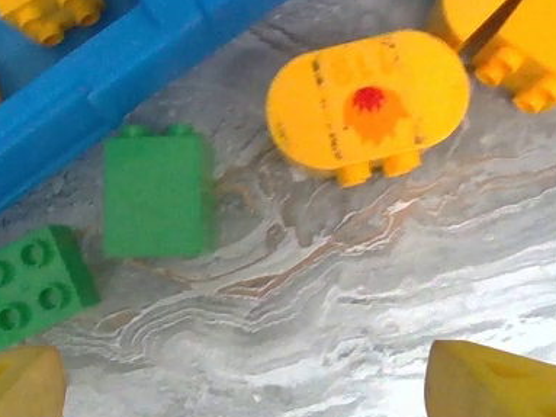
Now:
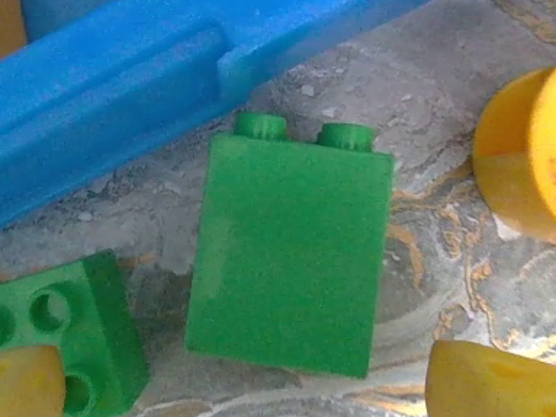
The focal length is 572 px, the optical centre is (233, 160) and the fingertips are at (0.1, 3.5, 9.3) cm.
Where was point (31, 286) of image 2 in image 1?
[20, 244]
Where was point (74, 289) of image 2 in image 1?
[45, 243]
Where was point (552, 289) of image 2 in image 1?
[330, 206]
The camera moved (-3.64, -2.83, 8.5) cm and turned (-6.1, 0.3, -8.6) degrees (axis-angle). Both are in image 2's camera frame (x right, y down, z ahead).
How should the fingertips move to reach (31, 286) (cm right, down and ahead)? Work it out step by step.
In image 1: (20, 244)
Lens distortion: small
Corrected for the turn = (20, 244) rotated by (6.1, -0.3, 8.6) degrees = (12, 150)
Parallax in y = 150 − 286 = -136 px
Pixels from centre = 150 − 160 = -10 px
Depth = (focal length × move down − pixels from centre × move ahead) ÷ parallax = (572 × (-2.83) − (-10) × 8.5) ÷ (-136) = (-1618.76 − (-85)) ÷ (-136) = -1533.76 ÷ (-136) = 11.3 cm
Right of the camera = (x − centre x) × depth ÷ focal length = (31 − 233) × 11.3 ÷ 572 = -4.0 cm
Down from the camera = (y − centre y) × depth ÷ focal length = (286 − 160) × 11.3 ÷ 572 = 2.5 cm
From the fingertips = (right, down, depth) − fingertips = (-4.0, 2.5, 11.3) − (0.1, 3.5, 9.3) = (-4.1, -1.0, 2.0) cm
Is that point where the fingertips would close? no
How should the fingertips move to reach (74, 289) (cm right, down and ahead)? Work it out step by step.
In image 1: (45, 243)
Lens distortion: small
Corrected for the turn = (45, 243) rotated by (6.1, -0.3, 8.6) degrees = (37, 153)
Parallax in y = 153 − 289 = -136 px
Pixels from centre = 153 − 160 = -7 px
Depth = (focal length × move down − pixels from centre × move ahead) ÷ parallax = (572 × (-2.83) − (-7) × 8.5) ÷ (-136) = (-1618.76 − (-59.5)) ÷ (-136) = -1559.26 ÷ (-136) = 11.5 cm
Right of the camera = (x − centre x) × depth ÷ focal length = (74 − 233) × 11.5 ÷ 572 = -3.2 cm
Down from the camera = (y − centre y) × depth ÷ focal length = (289 − 160) × 11.5 ÷ 572 = 2.6 cm
From the fingertips = (right, down, depth) − fingertips = (-3.2, 2.6, 11.5) − (0.1, 3.5, 9.3) = (-3.3, -0.9, 2.2) cm
Is that point where the fingertips would close? no
